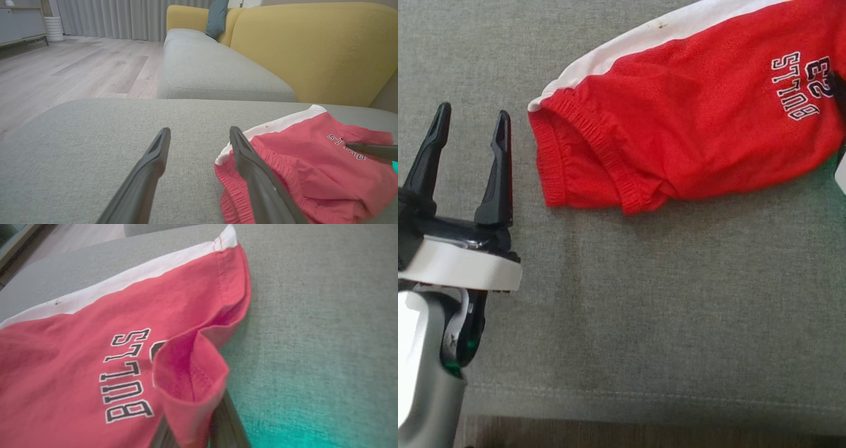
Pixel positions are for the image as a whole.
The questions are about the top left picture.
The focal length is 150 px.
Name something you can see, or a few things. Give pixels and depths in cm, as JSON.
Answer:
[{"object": "teal pillow", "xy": [216, 18], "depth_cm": 159.7}, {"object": "garment", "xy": [310, 174], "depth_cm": 13.5}]

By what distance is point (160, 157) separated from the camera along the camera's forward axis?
80 millimetres

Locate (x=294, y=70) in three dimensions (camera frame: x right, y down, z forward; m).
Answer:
(0.431, -0.218, 0.678)

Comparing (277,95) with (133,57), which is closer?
(277,95)

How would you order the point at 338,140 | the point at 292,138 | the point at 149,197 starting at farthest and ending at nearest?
the point at 338,140
the point at 292,138
the point at 149,197

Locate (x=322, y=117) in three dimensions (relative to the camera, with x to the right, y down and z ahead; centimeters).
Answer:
(23.6, -0.3, 28.2)

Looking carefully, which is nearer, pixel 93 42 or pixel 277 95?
pixel 277 95

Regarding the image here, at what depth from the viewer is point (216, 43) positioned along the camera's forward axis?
1.331 metres

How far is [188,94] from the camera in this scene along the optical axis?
1.705 ft

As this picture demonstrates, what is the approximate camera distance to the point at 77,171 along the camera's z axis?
173 mm

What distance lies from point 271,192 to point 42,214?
20.2 centimetres

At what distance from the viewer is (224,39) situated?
157.1cm

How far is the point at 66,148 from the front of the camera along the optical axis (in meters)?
0.202

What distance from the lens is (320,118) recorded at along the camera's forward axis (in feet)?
0.912

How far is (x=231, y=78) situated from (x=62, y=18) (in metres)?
3.913

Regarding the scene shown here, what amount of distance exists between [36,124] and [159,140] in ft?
0.994

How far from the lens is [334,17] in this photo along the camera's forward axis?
0.520m

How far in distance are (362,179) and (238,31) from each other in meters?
1.435
